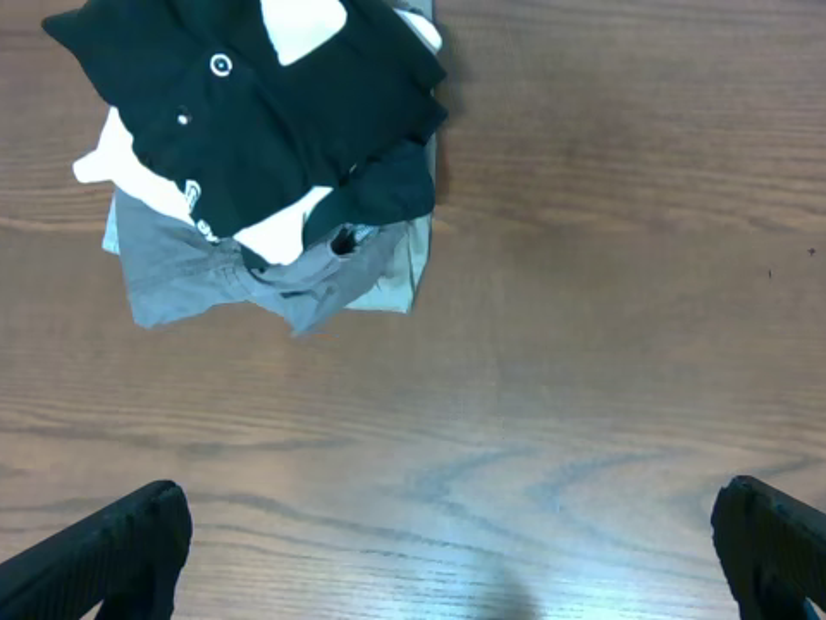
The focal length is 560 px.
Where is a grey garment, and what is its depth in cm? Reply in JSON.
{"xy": [186, 274], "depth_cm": 43.6}
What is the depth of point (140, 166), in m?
0.402
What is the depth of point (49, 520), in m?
0.494
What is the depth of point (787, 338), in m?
0.442
